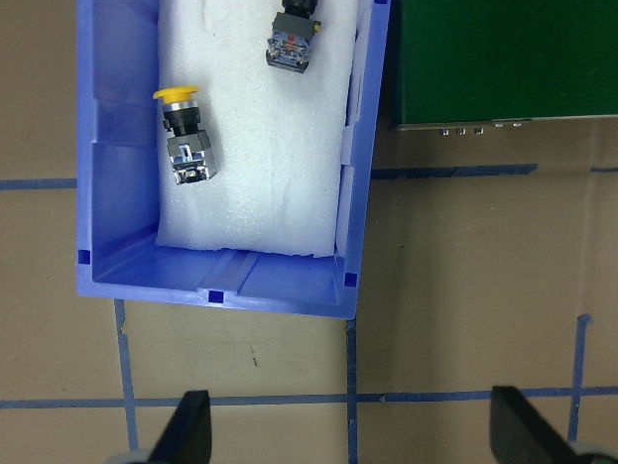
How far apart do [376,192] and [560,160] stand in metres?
0.18

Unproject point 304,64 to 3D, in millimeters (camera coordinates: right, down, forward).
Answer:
(-4, -140, 388)

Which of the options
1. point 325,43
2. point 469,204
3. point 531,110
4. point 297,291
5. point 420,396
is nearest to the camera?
point 297,291

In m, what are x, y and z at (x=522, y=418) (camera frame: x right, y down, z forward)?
(0.058, 0.050, 0.123)

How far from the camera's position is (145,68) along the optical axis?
15.31 inches

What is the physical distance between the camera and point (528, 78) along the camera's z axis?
1.194 feet

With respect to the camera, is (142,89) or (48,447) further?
(48,447)

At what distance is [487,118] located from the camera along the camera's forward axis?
0.37 meters

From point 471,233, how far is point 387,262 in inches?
3.47

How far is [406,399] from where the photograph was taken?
1.602 feet

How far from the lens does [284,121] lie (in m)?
0.41

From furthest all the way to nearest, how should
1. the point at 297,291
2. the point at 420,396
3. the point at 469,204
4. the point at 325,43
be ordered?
the point at 420,396
the point at 469,204
the point at 325,43
the point at 297,291

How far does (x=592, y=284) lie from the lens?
464 millimetres

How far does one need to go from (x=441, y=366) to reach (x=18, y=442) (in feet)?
1.55

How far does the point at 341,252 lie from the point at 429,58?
16.8 cm

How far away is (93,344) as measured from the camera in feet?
1.59

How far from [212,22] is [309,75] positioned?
0.10 metres

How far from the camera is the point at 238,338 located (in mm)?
481

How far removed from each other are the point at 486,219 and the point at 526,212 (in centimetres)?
3.9

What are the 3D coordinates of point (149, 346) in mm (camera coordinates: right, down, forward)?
(-168, 121, 484)

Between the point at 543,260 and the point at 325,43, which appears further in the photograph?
the point at 543,260

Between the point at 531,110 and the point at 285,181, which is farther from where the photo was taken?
the point at 285,181

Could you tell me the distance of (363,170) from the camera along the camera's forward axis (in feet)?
1.02
